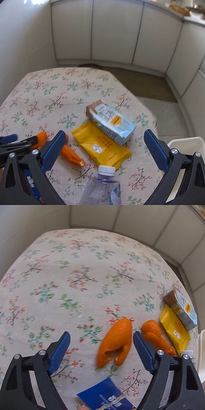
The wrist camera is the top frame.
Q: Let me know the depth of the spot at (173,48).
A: about 63.8 centimetres
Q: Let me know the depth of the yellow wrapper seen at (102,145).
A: about 20.2 centimetres
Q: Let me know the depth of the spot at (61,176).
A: about 15.1 centimetres
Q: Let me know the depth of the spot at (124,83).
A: about 79.8 centimetres
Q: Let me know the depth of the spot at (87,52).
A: about 83.7 centimetres
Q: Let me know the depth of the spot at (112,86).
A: about 34.5 centimetres
